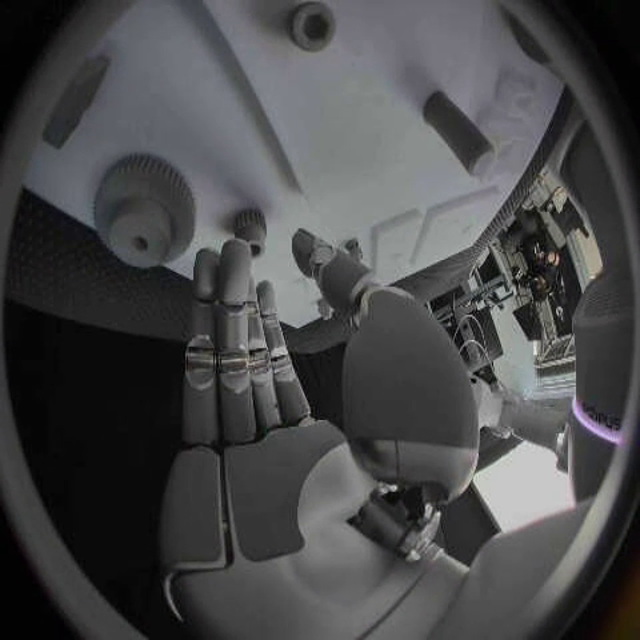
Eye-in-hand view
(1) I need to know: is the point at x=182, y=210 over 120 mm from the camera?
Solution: no
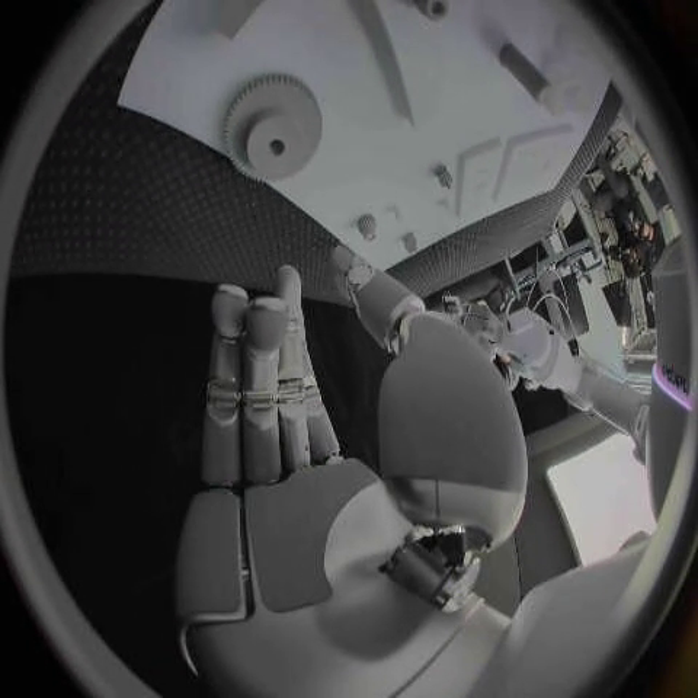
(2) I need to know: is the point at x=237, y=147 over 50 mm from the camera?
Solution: yes
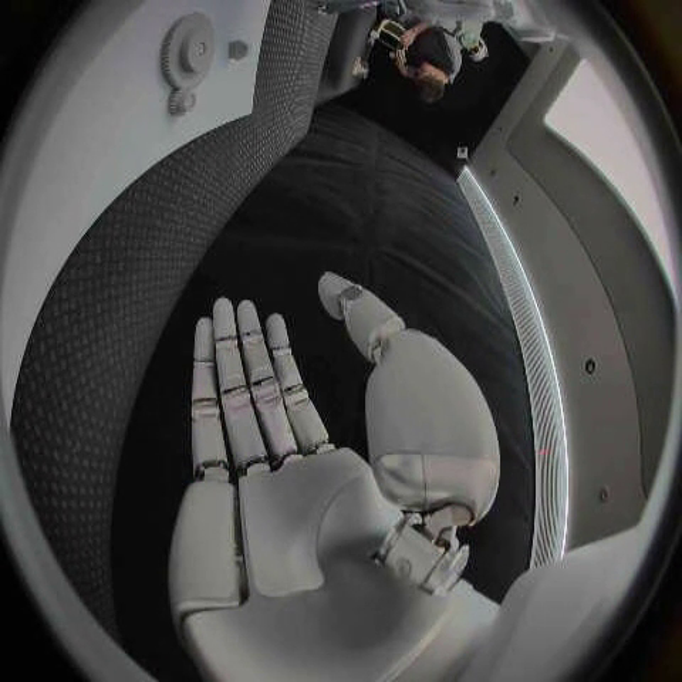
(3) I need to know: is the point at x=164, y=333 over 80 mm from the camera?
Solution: yes
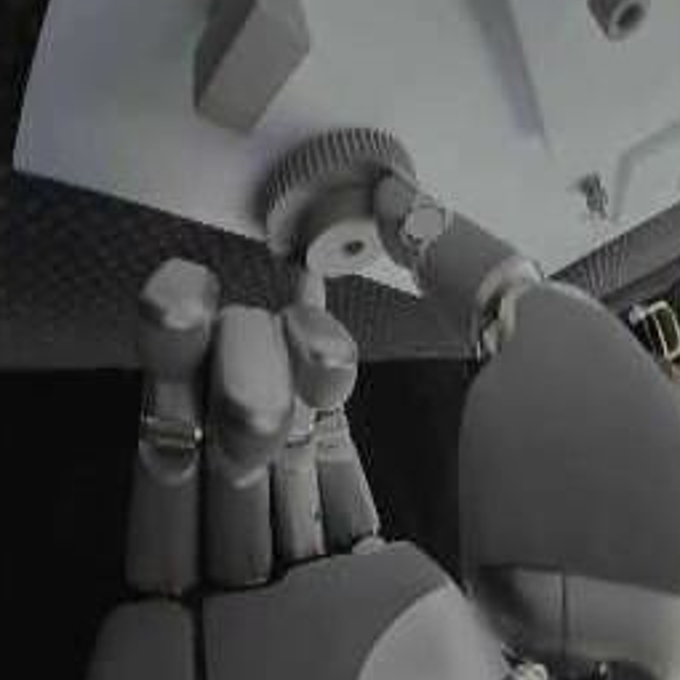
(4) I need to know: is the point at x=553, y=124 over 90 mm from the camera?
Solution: yes
